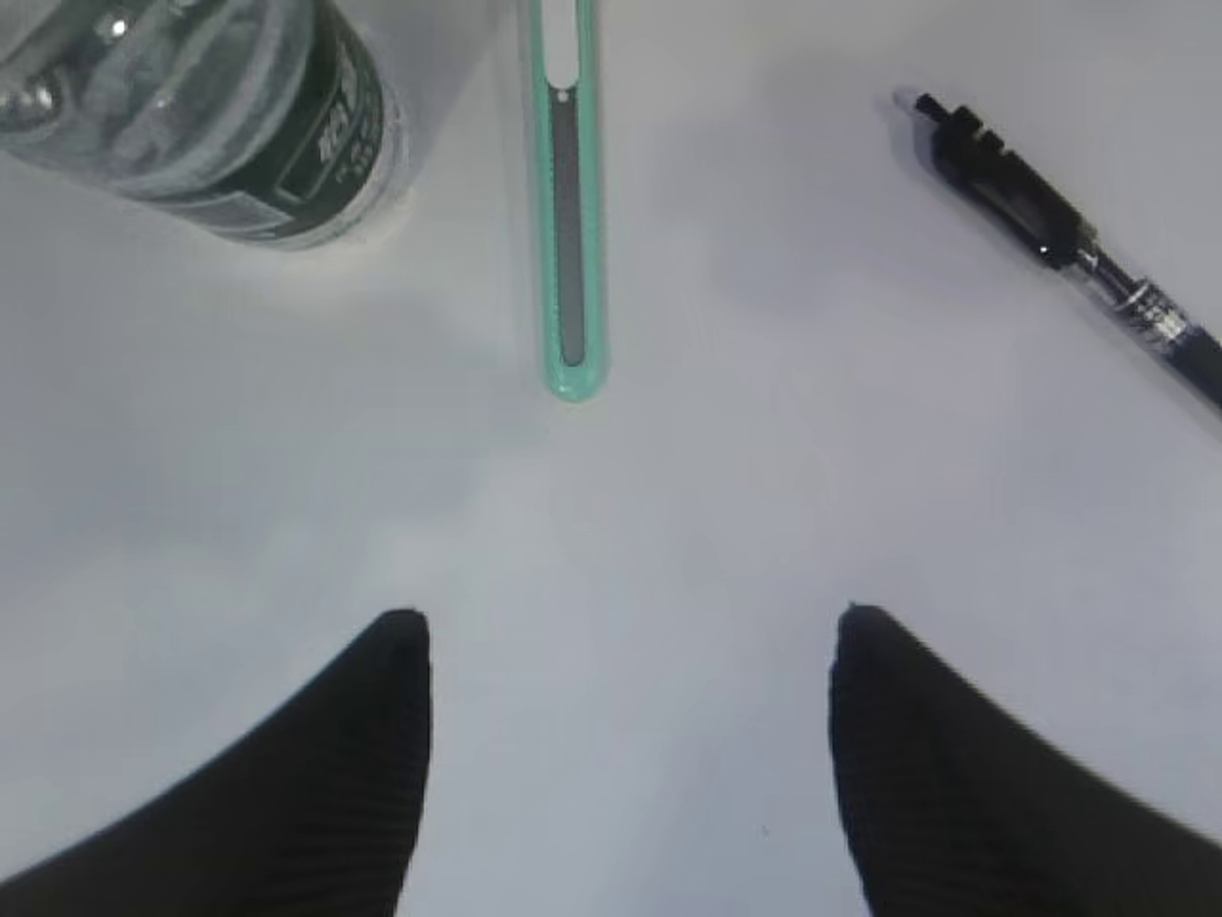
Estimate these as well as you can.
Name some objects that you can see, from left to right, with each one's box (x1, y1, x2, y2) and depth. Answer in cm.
clear plastic bottle: [0, 0, 403, 248]; 16.1 cm
teal utility knife: [527, 0, 607, 401]; 25.2 cm
black pen: [915, 94, 1222, 411]; 24.4 cm

